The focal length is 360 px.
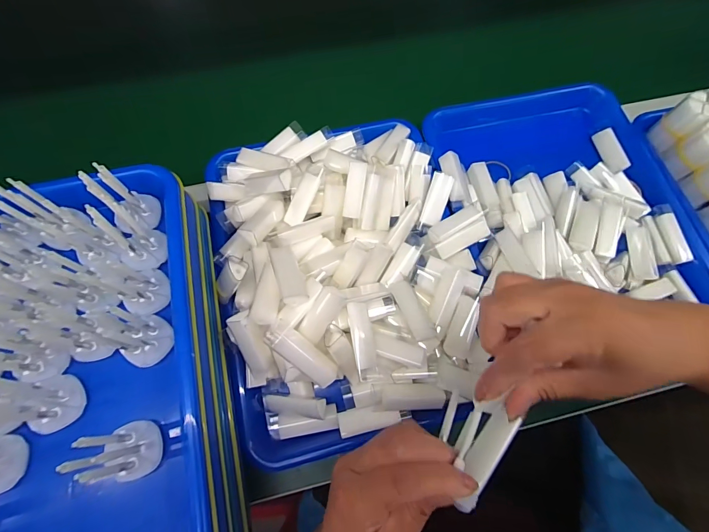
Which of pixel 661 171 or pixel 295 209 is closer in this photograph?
pixel 295 209

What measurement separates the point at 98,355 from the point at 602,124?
0.58 meters

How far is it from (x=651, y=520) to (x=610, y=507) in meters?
0.03

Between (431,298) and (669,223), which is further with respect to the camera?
(669,223)

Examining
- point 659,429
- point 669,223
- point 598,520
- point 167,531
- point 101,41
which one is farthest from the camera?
point 101,41

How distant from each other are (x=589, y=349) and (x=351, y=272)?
0.655ft

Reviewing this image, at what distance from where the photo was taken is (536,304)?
0.672 ft

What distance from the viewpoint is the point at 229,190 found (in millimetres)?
376

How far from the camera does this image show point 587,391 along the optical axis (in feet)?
0.67

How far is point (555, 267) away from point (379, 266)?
0.17m

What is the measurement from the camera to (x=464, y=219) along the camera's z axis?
363mm

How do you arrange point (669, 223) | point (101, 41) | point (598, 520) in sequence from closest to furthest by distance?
point (598, 520), point (669, 223), point (101, 41)

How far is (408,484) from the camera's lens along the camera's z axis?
19.6cm

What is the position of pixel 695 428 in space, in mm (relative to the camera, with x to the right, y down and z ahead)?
(495, 236, 519)

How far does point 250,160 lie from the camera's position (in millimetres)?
386

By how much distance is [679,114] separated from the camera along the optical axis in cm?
39.5

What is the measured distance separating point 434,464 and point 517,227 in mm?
262

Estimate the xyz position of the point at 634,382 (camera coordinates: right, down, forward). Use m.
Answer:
(0.155, 0.064, 0.197)

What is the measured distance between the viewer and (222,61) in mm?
1703

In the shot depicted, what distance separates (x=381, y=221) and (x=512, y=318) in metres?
0.20

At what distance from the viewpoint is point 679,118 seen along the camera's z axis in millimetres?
396

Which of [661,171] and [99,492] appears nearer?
[99,492]

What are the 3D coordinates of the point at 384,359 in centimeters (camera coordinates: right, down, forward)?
(2.5, 7.9, 30.2)
